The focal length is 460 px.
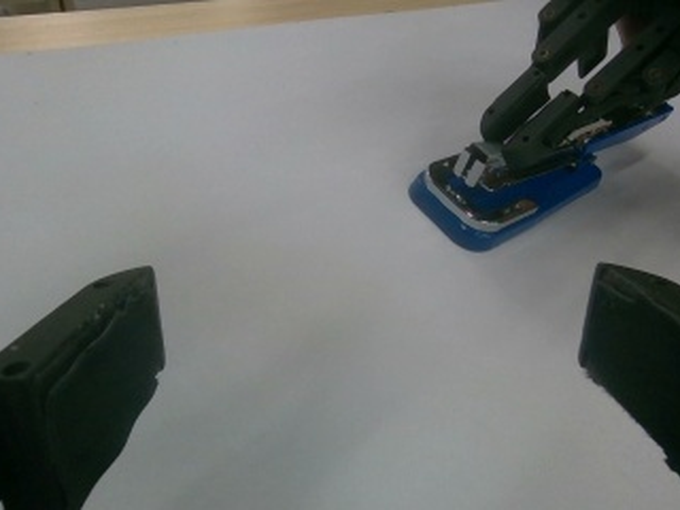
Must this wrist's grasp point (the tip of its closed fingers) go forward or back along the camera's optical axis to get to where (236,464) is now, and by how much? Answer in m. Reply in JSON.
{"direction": "forward", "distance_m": 0.037}

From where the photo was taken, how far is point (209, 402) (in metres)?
0.162

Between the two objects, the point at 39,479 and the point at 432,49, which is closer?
the point at 39,479

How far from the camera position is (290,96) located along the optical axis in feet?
1.006

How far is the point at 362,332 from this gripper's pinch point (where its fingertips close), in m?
0.085

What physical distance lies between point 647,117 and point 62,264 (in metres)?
0.358

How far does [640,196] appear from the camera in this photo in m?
0.311

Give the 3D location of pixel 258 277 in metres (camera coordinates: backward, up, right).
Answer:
(-0.203, -0.010, -0.036)

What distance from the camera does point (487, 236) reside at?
0.239 metres

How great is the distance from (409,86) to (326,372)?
250mm

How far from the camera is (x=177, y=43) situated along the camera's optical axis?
0.322 meters

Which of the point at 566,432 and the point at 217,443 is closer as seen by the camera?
the point at 217,443

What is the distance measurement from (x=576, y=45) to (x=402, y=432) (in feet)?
0.653

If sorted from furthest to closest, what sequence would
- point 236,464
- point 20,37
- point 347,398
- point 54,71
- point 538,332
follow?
point 20,37, point 54,71, point 538,332, point 347,398, point 236,464

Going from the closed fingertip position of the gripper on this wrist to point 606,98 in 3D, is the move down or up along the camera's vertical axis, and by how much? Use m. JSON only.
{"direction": "up", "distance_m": 0.079}

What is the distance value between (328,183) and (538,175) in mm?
119

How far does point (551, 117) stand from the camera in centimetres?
21.7

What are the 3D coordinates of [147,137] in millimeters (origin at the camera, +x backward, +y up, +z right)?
(-251, 65, -106)

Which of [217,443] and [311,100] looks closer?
[217,443]

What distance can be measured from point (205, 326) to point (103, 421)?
114mm

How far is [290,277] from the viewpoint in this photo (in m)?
0.207

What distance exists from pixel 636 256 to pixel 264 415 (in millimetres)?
229

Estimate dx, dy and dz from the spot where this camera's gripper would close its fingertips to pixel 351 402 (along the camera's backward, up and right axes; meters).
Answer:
(-0.059, -0.048, -0.002)

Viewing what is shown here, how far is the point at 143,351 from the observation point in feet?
0.267

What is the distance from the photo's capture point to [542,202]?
0.263 meters

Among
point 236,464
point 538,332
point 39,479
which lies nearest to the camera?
point 39,479

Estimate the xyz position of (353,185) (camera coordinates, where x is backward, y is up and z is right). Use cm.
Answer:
(-25.8, 3.8, 0.7)
